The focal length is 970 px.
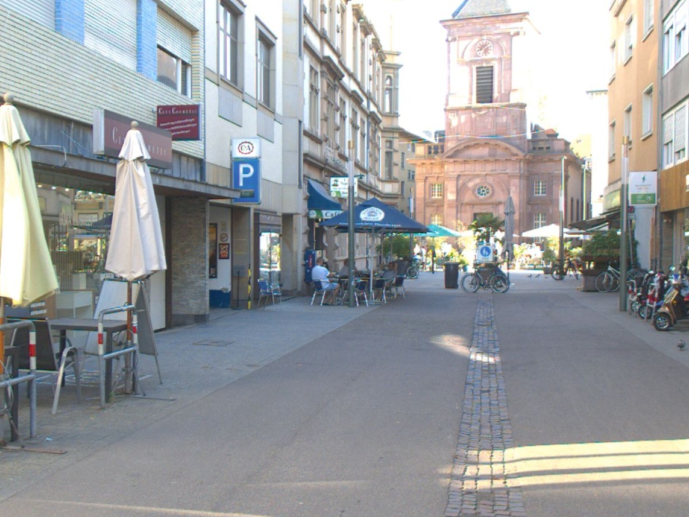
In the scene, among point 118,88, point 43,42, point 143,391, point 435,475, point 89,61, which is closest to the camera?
point 435,475

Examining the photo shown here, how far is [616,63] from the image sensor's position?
42205 millimetres

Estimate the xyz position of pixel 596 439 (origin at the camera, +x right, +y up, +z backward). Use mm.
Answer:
(2162, -1487, -8546)

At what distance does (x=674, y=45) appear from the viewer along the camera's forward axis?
96.2ft

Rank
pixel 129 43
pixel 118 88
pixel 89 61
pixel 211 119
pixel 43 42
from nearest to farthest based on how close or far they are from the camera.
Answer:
pixel 43 42 < pixel 89 61 < pixel 118 88 < pixel 129 43 < pixel 211 119

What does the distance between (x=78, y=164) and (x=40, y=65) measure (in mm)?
1547

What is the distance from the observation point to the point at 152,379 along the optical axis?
11599mm

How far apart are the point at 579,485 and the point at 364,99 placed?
44226 millimetres

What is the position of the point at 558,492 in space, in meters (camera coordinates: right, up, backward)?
(1.45, -1.52, -6.73)

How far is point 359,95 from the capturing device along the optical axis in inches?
1793

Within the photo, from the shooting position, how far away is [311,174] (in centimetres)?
3458

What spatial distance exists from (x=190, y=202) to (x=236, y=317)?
3.31 m

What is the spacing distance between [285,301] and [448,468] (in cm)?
2195

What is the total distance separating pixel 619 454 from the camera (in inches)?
311

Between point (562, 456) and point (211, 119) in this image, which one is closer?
point (562, 456)

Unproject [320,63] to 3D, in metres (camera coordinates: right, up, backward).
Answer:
(-0.91, 6.85, -36.03)

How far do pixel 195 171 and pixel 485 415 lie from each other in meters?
11.6

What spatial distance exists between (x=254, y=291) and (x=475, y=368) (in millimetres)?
12243

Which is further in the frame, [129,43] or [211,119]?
[211,119]

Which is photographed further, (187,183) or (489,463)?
(187,183)

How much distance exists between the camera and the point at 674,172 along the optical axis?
28934mm

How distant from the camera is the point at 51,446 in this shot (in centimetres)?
770

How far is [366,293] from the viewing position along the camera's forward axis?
30770mm
